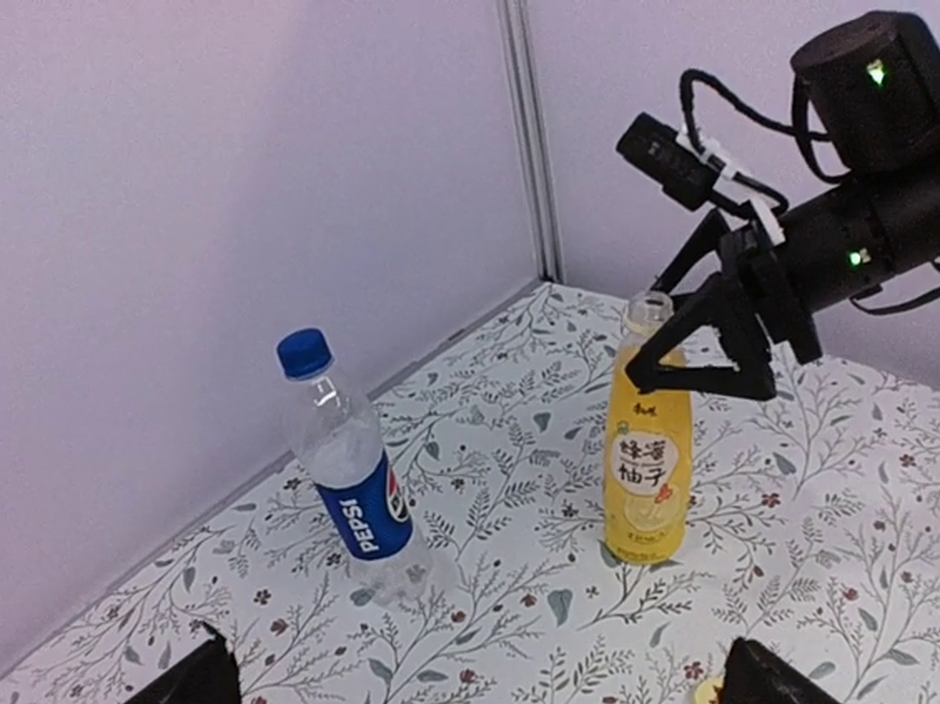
If a person nudged the yellow bottle into line with the gripper, toward which side of the image would they nudge it?

left

Which vertical direction, in this photo, should the gripper move to put distance between itself and the yellow cap at (707, 694)?

up

In the photo, does the yellow cap at (707, 694) need to be moved right or left to come in line with the stationary gripper?

left

Using the yellow cap at (707, 694) as the anchor, which vertical direction in the image is the yellow bottle? Answer up or down.

up

Moving 42 cm along the pointing direction, do the gripper's fingertips undershoot the yellow bottle?

No.

